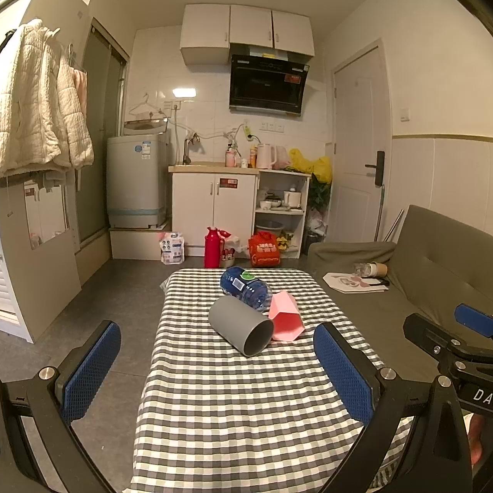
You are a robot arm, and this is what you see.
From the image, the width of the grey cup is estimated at 6.6 cm.
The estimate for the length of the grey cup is 11.9 cm.
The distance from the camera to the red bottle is 171.3 cm.
